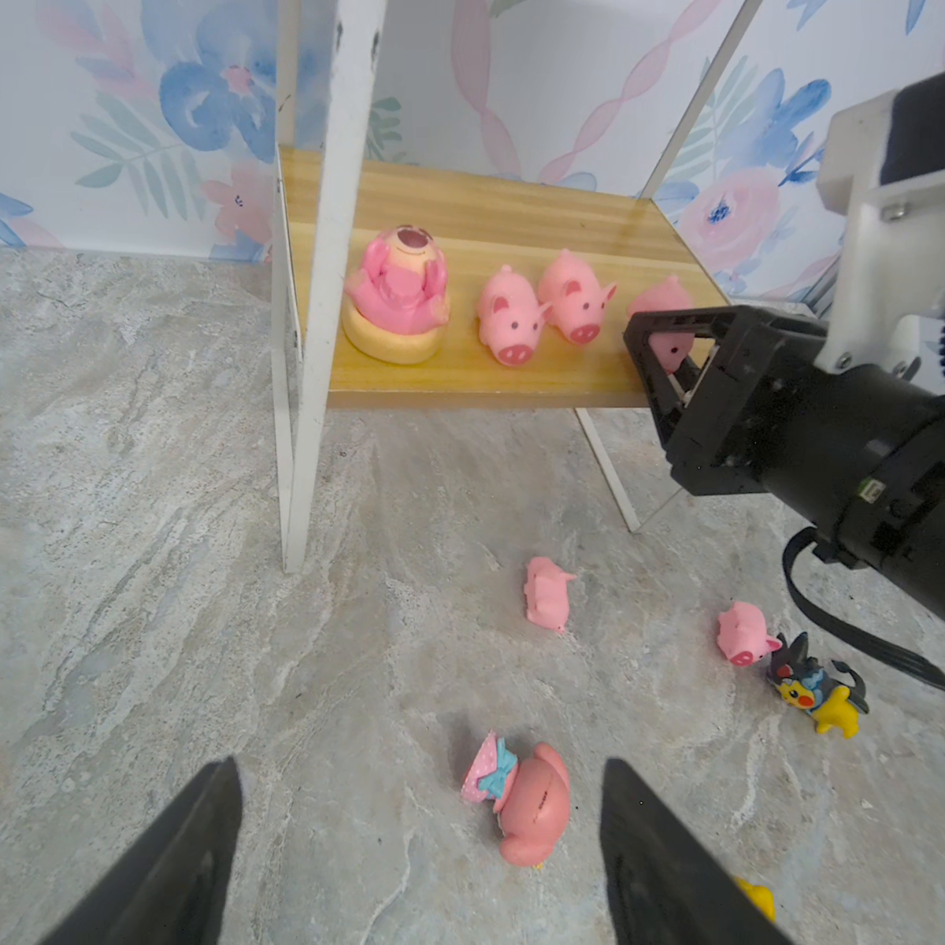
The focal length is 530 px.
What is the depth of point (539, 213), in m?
0.364
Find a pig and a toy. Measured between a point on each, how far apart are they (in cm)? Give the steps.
Pig: pixel (572, 293), depth: about 27.8 cm
Toy: pixel (394, 320), depth: about 23.3 cm
Gap across the image: about 9.6 cm
Depth gap = 27.8 - 23.3 = 4.5 cm
Distance = sqrt(gap across the image^2 + depth gap^2) = sqrt(9.6^2 + 4.5^2) = 10.6 cm
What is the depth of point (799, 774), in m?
0.360
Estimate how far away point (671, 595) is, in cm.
41.7
